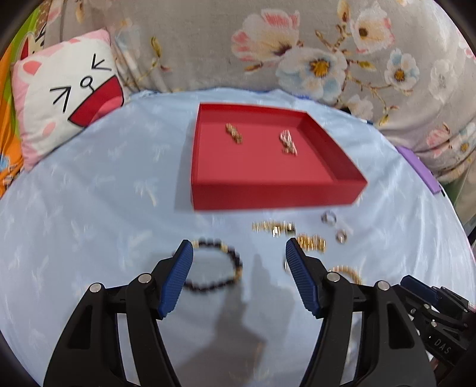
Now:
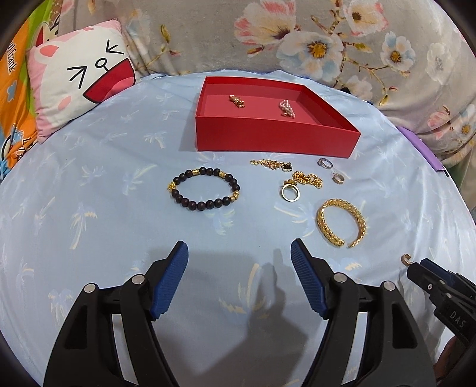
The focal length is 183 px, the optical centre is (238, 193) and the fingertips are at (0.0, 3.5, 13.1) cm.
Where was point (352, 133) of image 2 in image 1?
[359, 183]
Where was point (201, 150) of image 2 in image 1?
[198, 209]
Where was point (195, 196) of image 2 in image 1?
[196, 275]
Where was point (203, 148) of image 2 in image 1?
[200, 208]
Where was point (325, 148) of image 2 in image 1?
[329, 198]
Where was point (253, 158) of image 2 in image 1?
[255, 220]
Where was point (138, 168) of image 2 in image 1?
[131, 233]
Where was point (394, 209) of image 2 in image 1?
[392, 260]
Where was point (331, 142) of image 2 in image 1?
[336, 192]
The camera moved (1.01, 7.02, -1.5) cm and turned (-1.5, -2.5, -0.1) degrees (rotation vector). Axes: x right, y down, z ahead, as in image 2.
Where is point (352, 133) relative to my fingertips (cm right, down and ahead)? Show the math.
Match in image 1: (359, 183)
Lens distortion: too large to triangulate
Depth: about 22.2 cm
Right of the camera: about 16.8 cm
Down from the camera: about -8.8 cm
Offset = (right, down, depth) - fingertips = (16.8, -8.8, 22.2) - (0.0, 3.5, 13.1) = (16.8, -12.3, 9.1) cm
Between the fingers? no
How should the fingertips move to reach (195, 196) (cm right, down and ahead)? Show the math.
Match in image 1: (196, 275)
Lens distortion: too large to triangulate
Depth: about 17.7 cm
Right of the camera = (x - centre x) * depth / focal length = (195 - 238) * 17.7 / 183 = -4.2 cm
Down from the camera = (y - centre y) * depth / focal length = (196 - 193) * 17.7 / 183 = 0.3 cm
Offset = (right, down, depth) - fingertips = (-4.2, 0.3, 17.7) - (0.0, 3.5, 13.1) = (-4.2, -3.2, 4.6) cm
Between the fingers? no
